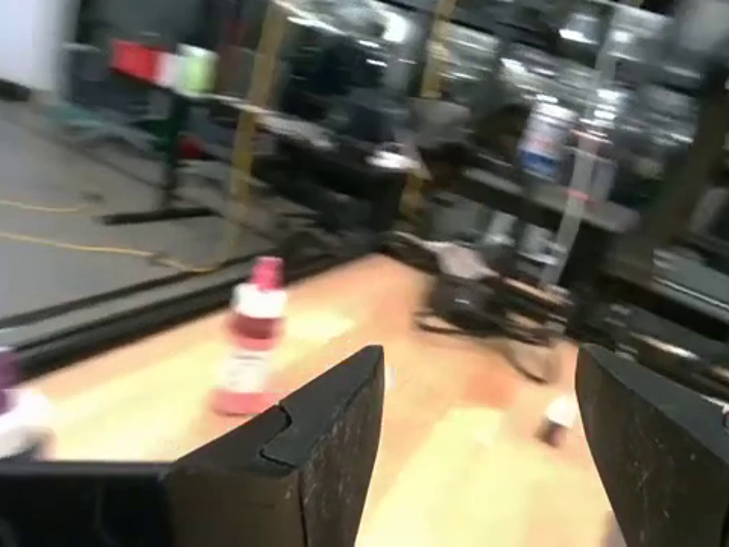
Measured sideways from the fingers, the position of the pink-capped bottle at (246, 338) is 13 centimeters to the left.
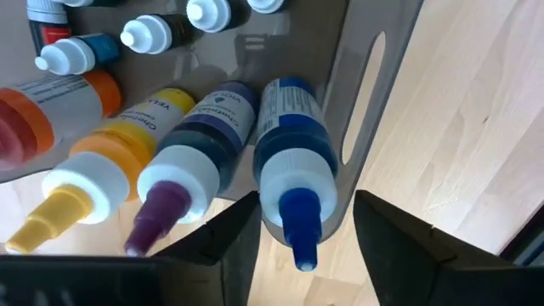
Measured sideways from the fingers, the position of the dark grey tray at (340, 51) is 3 centimeters to the right.
